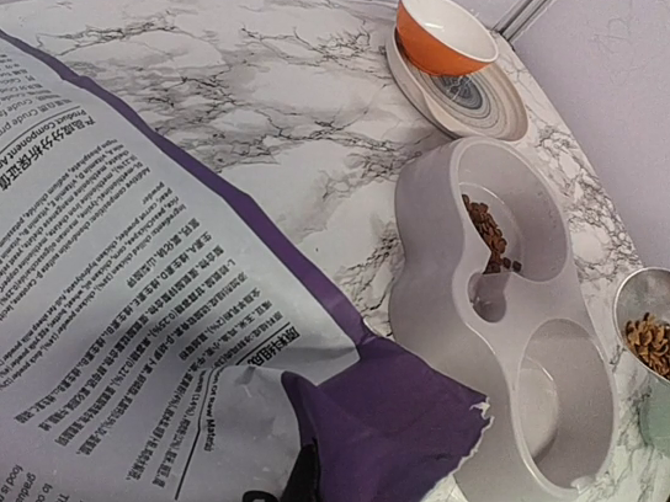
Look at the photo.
proximity winner the point at [383, 100] vs the point at [331, 476] ... point at [331, 476]
lens-to-point at [439, 95] distance (cm) ... 39.3
the point at [638, 26] camera depth (cm) ... 45.2
the point at [267, 163] z-depth (cm) ... 28.3
estimated depth of the point at [375, 90] (cm) ... 37.0
